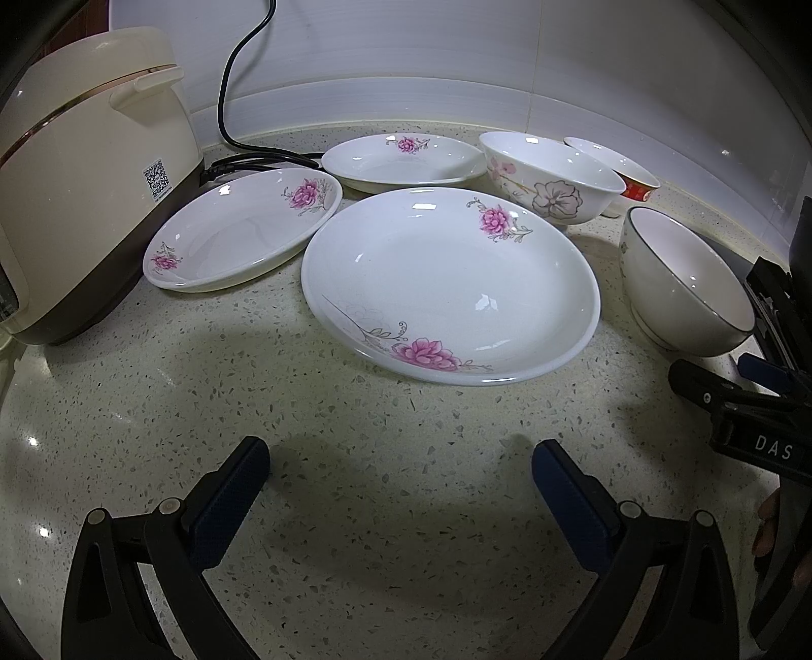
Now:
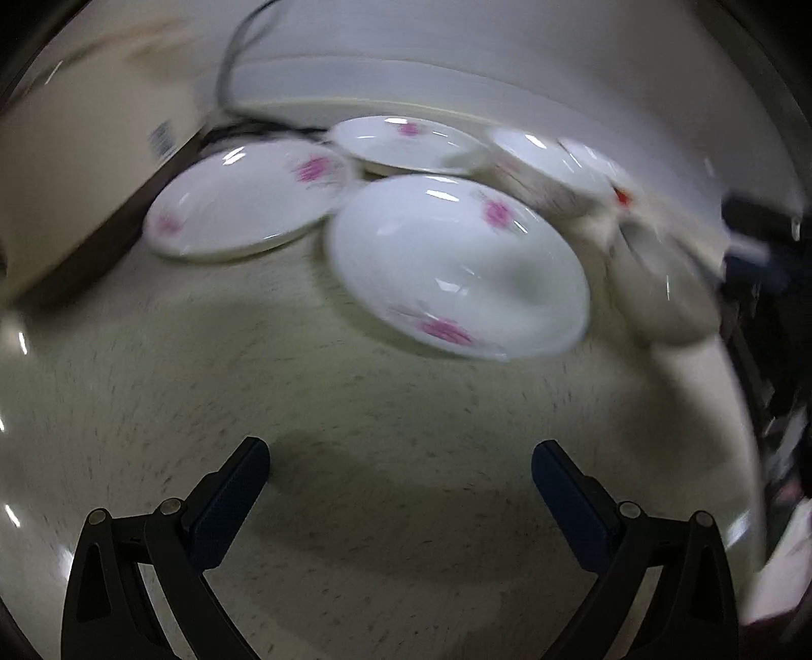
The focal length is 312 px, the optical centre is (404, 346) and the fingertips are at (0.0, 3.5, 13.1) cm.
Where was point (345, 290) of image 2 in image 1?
[318, 318]
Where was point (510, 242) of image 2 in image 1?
[509, 250]
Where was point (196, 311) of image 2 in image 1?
[187, 341]
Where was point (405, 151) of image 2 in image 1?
[400, 167]
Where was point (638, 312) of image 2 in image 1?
[659, 318]
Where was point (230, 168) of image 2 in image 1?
[223, 201]
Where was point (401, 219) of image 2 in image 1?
[382, 237]
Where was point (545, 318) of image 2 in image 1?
[548, 331]
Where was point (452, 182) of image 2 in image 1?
[443, 192]
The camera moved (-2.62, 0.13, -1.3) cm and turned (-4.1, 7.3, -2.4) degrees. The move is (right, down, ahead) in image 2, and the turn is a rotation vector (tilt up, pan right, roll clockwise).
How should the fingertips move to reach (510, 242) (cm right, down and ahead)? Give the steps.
Same point in image 1: (509, 250)
Lens distortion: small
Corrected for the turn = (509, 250) rotated by (4.1, -7.3, 2.4) degrees = (473, 232)
Shift in x = 473 - 510 = -37 px
Pixels from centre = 473 - 404 = 69 px
Depth = (focal length · move right - pixels from centre · move ahead) / shift = (312 · (-2.62) - 69 · (-1.3)) / (-37) = (-817.44 - (-89.7)) / (-37) = -727.74 / (-37) = 19.7 cm
Right of the camera ≈ 7.2 cm
Down from the camera ≈ -7.1 cm
Offset = (right, down, depth) - fingertips = (7.2, -7.1, 19.7) - (0.0, 3.5, 13.1) = (7.2, -10.6, 6.6) cm
Between the fingers? no
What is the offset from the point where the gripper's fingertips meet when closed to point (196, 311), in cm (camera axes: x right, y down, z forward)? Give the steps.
Same point in image 1: (187, 341)
Lens distortion: too large to triangulate
Depth ≈ 13.7 cm
Right of the camera ≈ -10.9 cm
Down from the camera ≈ -1.8 cm
Offset = (right, down, depth) - fingertips = (-10.9, -1.8, 13.7) - (0.0, 3.5, 13.1) = (-10.9, -5.3, 0.6) cm
Between the fingers? no
